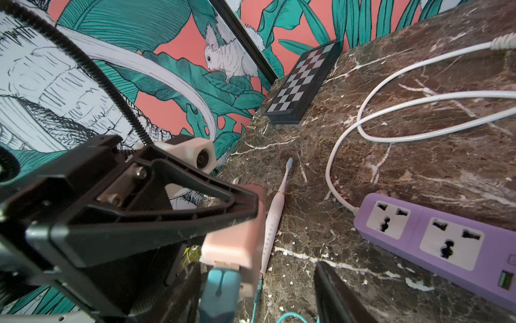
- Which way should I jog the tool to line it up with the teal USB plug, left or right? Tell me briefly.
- It's left for the teal USB plug.
